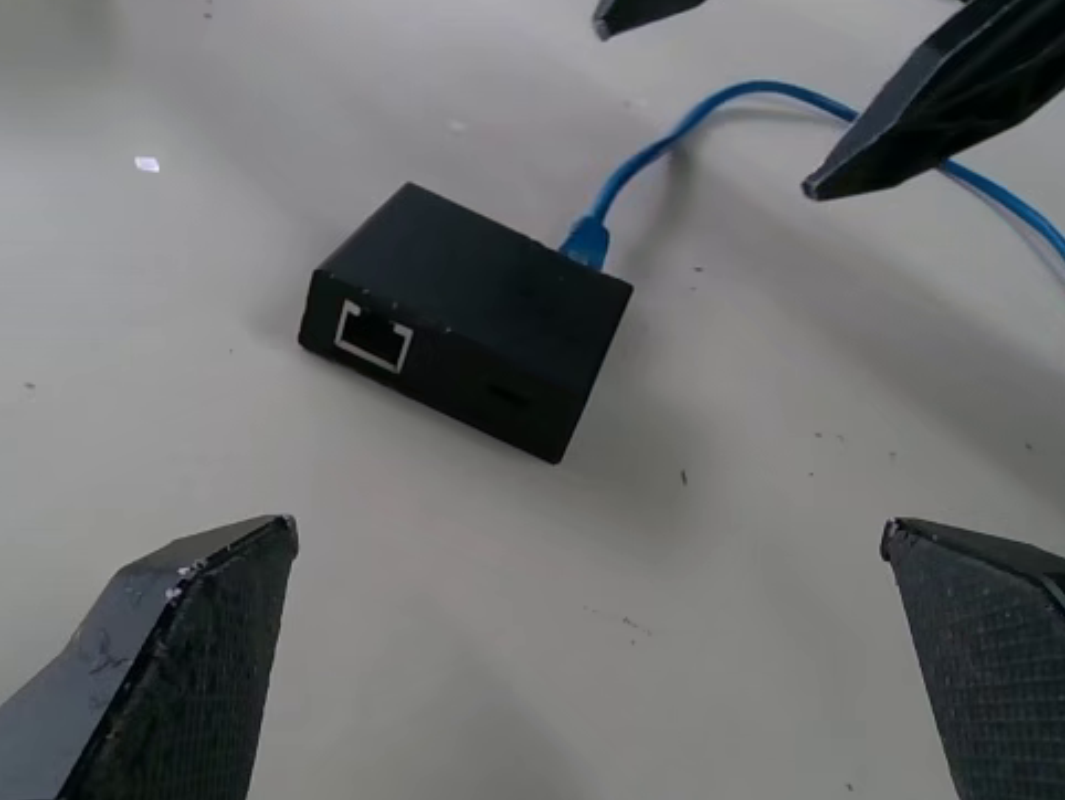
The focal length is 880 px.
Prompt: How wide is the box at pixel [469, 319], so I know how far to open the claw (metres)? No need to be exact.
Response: I'd say 0.05 metres.

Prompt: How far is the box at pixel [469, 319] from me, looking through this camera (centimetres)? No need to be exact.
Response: Depth: 16 centimetres.

